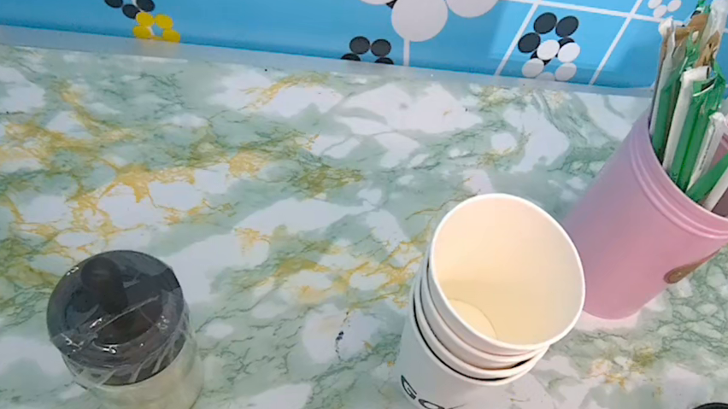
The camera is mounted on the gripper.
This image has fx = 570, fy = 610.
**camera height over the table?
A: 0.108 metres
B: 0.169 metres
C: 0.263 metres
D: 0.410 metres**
D

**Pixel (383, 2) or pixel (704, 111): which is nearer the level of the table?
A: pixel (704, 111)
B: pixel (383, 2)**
B

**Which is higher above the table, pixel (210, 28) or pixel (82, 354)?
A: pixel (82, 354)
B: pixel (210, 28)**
A

